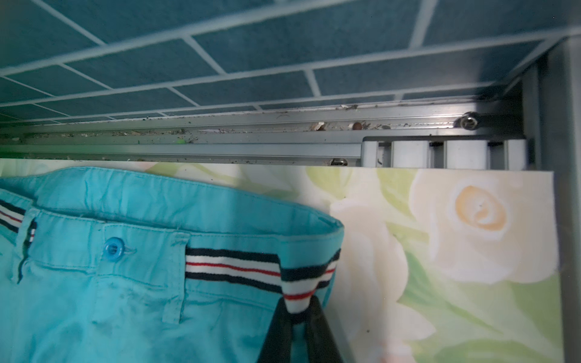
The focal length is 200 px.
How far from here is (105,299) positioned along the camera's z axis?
151mm

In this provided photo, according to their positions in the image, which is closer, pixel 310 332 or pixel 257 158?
pixel 310 332

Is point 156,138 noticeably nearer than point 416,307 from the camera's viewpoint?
No

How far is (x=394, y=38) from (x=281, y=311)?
0.138m

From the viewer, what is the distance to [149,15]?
0.113 meters

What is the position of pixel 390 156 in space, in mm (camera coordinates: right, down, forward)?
(68, -19, 141)

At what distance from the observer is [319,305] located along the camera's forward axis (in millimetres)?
82

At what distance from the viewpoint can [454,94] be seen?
0.501ft

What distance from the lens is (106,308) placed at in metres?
0.150

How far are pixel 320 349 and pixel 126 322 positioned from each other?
0.515 ft

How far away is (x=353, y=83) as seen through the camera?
153 millimetres

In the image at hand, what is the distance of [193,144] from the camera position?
21.5cm

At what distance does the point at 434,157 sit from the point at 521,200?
4.7cm

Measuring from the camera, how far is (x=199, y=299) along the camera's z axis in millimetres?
137

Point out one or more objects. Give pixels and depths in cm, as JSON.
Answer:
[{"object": "long pants", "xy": [126, 299], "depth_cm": 14.7}]

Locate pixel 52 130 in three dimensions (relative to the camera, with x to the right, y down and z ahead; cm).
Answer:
(-35.8, -7.8, 30.4)

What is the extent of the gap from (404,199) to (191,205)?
142 millimetres

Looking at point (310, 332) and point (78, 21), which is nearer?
point (310, 332)
